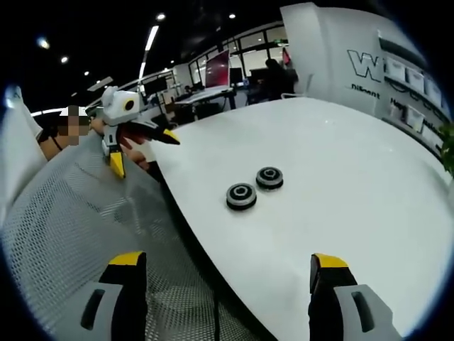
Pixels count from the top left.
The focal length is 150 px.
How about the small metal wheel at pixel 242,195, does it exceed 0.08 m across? No.
